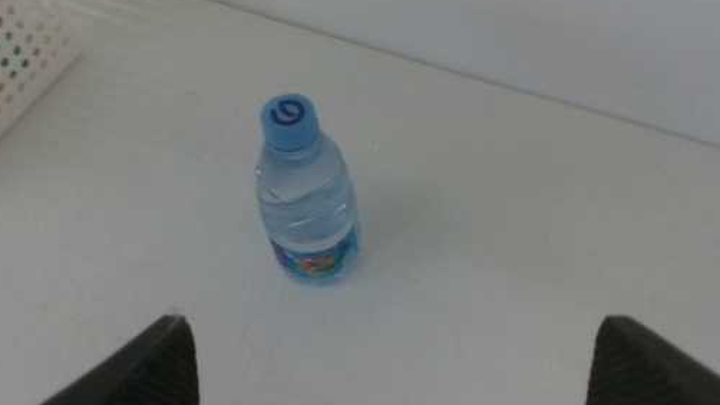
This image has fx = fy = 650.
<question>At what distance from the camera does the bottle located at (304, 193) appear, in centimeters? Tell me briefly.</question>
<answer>The depth is 39.3 cm.</answer>
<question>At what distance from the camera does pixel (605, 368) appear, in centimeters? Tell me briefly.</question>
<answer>The depth is 11.2 cm.</answer>
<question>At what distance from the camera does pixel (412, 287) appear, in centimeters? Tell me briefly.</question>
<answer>The depth is 47.8 cm.</answer>
